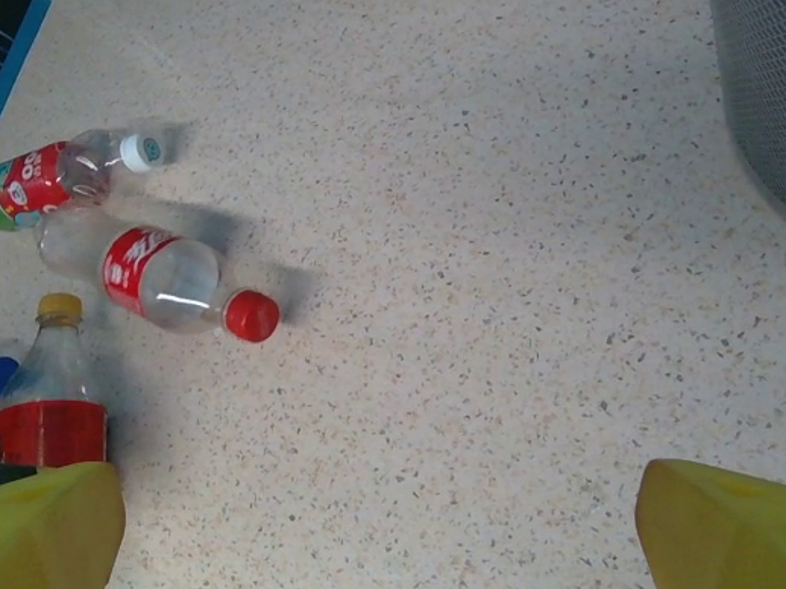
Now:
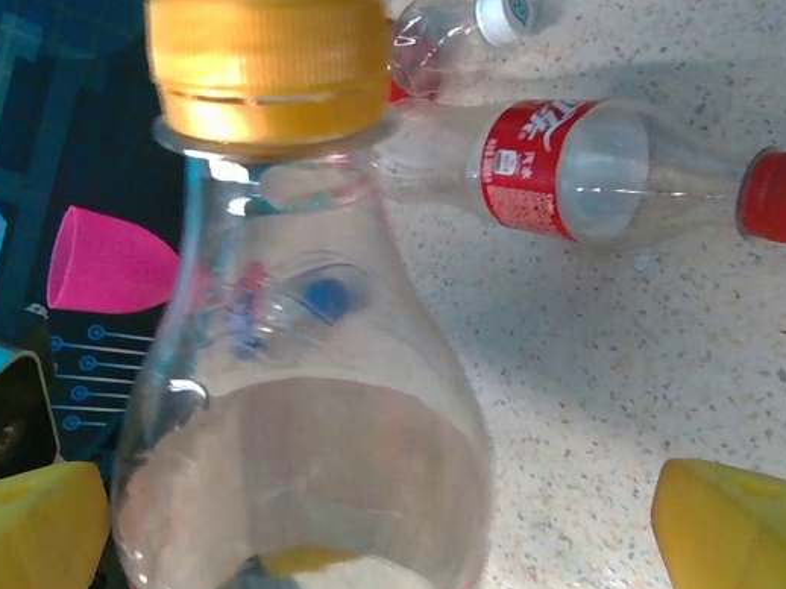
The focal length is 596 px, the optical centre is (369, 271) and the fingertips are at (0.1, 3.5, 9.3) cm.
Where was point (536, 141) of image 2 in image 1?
[130, 264]
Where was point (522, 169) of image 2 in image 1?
[123, 280]
